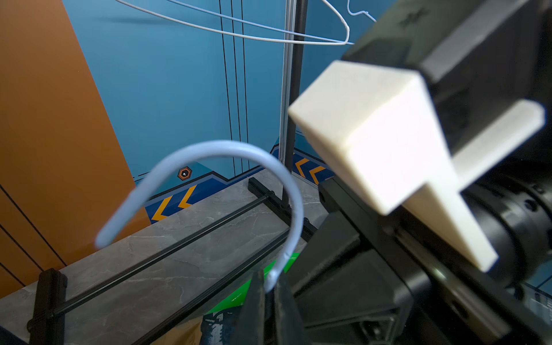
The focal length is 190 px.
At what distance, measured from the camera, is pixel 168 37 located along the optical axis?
46.9 cm

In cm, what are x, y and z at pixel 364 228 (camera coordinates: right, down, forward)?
(4.9, 2.9, 9.9)

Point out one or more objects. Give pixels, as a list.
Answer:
- blue hanger (215, 147)

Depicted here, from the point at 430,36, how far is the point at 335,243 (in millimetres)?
89

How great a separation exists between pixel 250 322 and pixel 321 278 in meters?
0.050

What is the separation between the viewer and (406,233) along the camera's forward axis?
3.67 inches

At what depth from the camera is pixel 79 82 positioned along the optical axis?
15.46 inches

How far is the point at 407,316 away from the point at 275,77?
2.523ft

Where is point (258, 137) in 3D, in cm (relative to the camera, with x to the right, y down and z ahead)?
(-4.8, -12.3, 80.3)

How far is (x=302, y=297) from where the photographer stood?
95 millimetres

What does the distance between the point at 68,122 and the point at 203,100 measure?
0.303 m

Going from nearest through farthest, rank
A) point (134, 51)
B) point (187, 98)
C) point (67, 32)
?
point (67, 32) < point (134, 51) < point (187, 98)

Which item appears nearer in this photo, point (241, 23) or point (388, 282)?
point (388, 282)

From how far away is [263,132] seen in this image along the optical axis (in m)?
0.811

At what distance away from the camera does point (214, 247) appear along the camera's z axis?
53.7 cm

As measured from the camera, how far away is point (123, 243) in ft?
1.768

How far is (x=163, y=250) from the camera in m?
0.489

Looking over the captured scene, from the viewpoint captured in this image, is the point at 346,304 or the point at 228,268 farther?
the point at 228,268
